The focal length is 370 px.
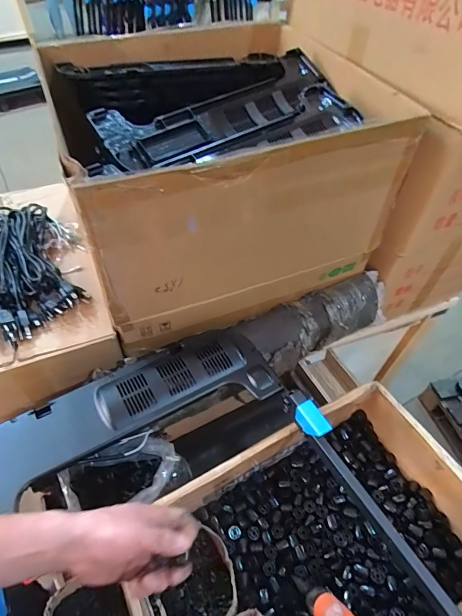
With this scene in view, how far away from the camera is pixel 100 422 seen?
1.940ft

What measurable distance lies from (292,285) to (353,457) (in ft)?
1.150

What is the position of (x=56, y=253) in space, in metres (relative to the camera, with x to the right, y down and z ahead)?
(-0.379, -0.116, 0.806)

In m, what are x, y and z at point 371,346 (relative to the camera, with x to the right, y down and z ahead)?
(0.429, 0.122, 1.159)

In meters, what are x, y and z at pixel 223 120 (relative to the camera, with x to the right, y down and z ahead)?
(-0.016, -0.351, 0.729)

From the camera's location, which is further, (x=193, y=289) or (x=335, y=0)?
(x=335, y=0)

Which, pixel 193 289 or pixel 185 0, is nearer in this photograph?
pixel 193 289

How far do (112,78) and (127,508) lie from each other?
71.2 cm

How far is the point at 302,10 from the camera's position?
0.817 m

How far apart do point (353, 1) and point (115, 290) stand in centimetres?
66.3

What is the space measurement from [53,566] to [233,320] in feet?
1.639

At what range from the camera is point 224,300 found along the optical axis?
70.5cm

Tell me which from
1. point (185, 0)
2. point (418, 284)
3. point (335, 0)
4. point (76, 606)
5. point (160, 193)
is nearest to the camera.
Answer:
point (160, 193)

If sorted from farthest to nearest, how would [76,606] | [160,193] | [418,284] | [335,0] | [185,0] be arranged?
[185,0], [418,284], [335,0], [76,606], [160,193]

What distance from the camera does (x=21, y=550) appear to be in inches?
14.39

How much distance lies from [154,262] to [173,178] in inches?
5.55

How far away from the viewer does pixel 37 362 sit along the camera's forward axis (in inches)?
24.61

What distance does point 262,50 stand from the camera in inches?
36.03

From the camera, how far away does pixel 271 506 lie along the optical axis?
2.186 ft

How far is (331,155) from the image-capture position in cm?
57.9

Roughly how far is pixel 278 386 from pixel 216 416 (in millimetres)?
304

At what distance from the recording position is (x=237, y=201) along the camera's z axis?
0.560 m

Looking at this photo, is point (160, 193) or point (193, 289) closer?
point (160, 193)
